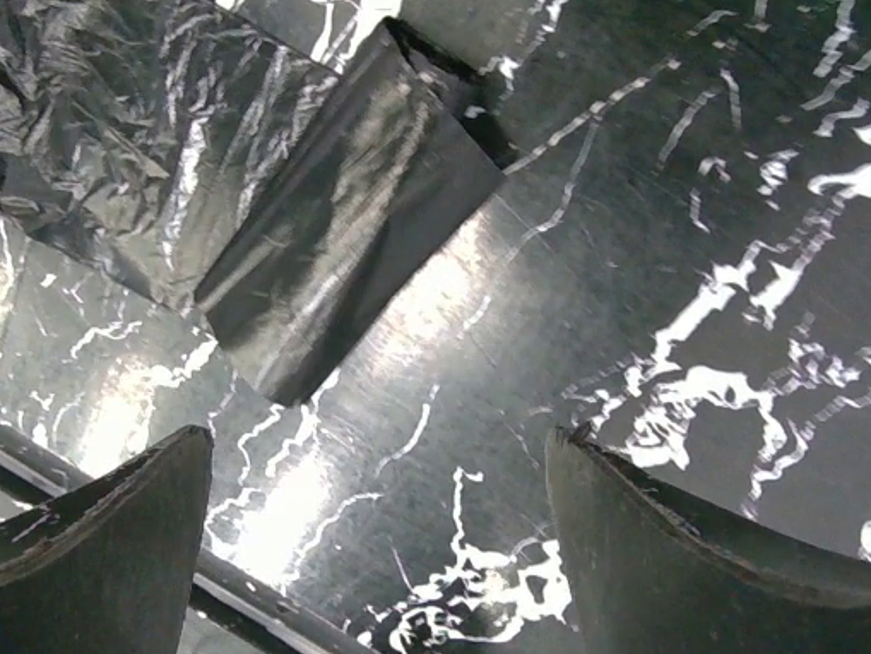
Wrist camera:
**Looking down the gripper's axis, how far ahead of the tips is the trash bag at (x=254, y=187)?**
127 mm.

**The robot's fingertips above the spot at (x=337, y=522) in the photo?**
Yes.

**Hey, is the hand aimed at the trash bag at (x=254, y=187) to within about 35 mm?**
No.

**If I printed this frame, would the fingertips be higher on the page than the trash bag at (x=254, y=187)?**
No.

